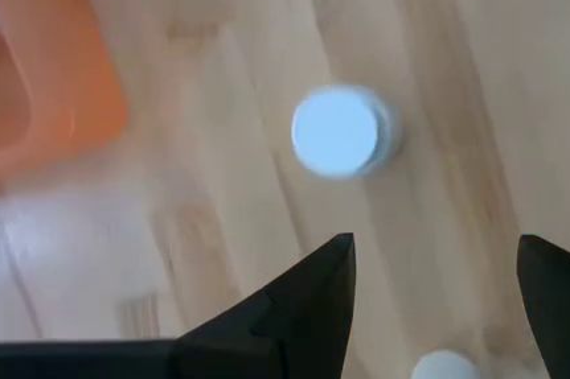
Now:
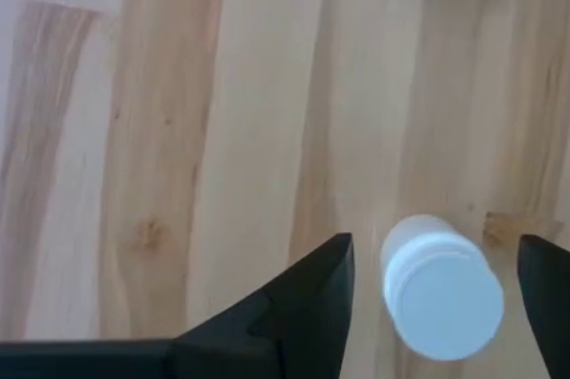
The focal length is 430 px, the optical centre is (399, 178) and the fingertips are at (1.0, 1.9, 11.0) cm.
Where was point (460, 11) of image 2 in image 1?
[397, 188]
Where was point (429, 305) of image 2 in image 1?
out of view
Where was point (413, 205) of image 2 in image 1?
[421, 347]
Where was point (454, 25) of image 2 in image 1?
[397, 200]
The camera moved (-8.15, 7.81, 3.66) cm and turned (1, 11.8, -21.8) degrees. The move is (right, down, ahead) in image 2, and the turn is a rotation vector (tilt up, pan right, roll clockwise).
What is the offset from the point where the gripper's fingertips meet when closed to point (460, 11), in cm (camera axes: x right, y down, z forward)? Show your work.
Match in image 1: (397, 188)
Lens distortion: small
With the camera's turn undone = (397, 188) rotated by (-1, -11.8, 21.8) degrees = (304, 177)
Shift in y = 177 - 11 = 166 px
Pixels from centre = 177 - 178 = -1 px
Depth = (focal length × move down - pixels from centre × move ahead) / shift = (430 × 7.81 - (-1) × 3.66) / 166 = (3358.3 - (-3.66)) / 166 = 3361.96 / 166 = 20.3 cm
Right of the camera = (x - centre x) × depth / focal length = (460 - 399) × 20.3 / 430 = 2.9 cm
Down from the camera = (y - centre y) × depth / focal length = (11 - 178) × 20.3 / 430 = -7.9 cm
From the fingertips = (right, down, depth) - fingertips = (2.9, -7.9, 20.3) - (1.0, 1.9, 11.0) = (1.9, -9.8, 9.3) cm
Between the fingers? no
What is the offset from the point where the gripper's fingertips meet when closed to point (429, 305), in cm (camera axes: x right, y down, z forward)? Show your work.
Match in image 1: out of view, so can't triangulate
Depth by eye ≈ 13.9 cm
Right of the camera = (x - centre x) × depth / focal length = (429 - 399) × 13.9 / 430 = 1.0 cm
Down from the camera = (y - centre y) × depth / focal length = (305 - 178) × 13.9 / 430 = 4.1 cm
From the fingertips = (right, down, depth) - fingertips = (1.0, 4.1, 13.9) - (1.0, 1.9, 11.0) = (0.0, 2.2, 2.9) cm
Between the fingers? no
